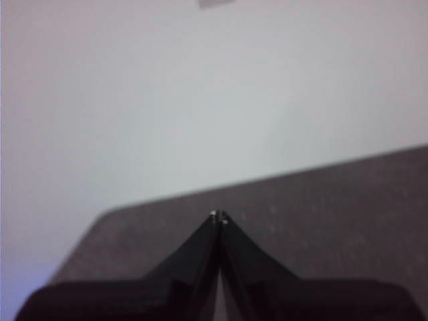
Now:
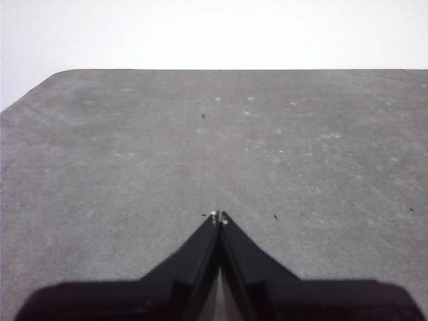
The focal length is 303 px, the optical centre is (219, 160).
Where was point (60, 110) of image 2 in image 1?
[109, 260]
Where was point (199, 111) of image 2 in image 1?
hidden
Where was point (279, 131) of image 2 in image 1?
[307, 248]
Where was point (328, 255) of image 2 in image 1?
out of view
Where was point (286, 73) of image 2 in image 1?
[301, 178]
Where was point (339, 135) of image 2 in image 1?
[364, 243]
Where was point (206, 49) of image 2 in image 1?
[225, 171]
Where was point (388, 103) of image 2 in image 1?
[404, 195]
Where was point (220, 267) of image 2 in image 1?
on the gripper
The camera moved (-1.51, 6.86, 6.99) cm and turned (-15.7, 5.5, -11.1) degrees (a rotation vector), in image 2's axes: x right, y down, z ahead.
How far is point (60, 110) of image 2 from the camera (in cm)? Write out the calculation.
Match in image 1: (109, 260)
Lens distortion: small
Corrected for the turn = (109, 260) rotated by (15.7, -5.5, 11.1) degrees = (71, 151)
Disparity in y = 151 - 110 = 41 px
Pixels from centre = 151 - 160 = -9 px
Depth = (focal length × move down - pixels from centre × move ahead) / disparity = (303 × 6.86 - (-9) × 6.99) / 41 = (2078.58 - (-62.91)) / 41 = 2141.49 / 41 = 52.2 cm
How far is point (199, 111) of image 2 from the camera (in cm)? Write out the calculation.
Match in image 1: hidden, so can't triangulate
Estimated depth ≈ 53.0 cm
